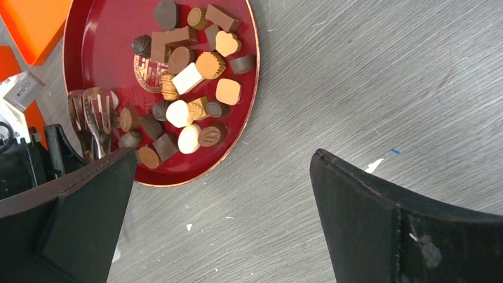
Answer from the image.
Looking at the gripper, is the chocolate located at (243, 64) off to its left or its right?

Right.

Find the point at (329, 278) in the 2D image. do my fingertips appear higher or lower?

Higher.

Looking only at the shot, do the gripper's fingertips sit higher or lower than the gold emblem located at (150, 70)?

Lower.

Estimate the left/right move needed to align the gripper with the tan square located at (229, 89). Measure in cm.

Right by 0.6 cm.

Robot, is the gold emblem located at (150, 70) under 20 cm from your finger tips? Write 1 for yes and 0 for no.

0

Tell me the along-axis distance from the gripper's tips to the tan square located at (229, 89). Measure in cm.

15.2 cm.

